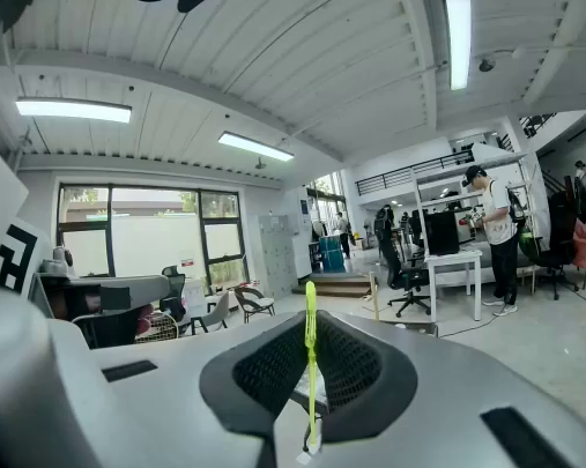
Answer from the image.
Prompt: Where along the depth axis is the point at (176, 311), counting from the camera (metres)? Digits only.
Response: 2.12

Prompt: Where along the depth axis is the point at (184, 302), counting from the camera (metres)? Digits only.
Response: 2.46

Prompt: Where along the depth axis is the point at (446, 218), counting from the camera (metres)? Digits only.
Response: 1.42

Prompt: Where along the depth axis is the point at (331, 288), counting from the camera (metres)? Digits only.
Response: 3.32

Prompt: Where along the depth axis is the point at (304, 299), counting from the camera (metres)? Digits only.
Response: 3.27

Prompt: Where along the depth axis is the point at (378, 279), counting from the camera (metres)? Digits only.
Response: 3.20

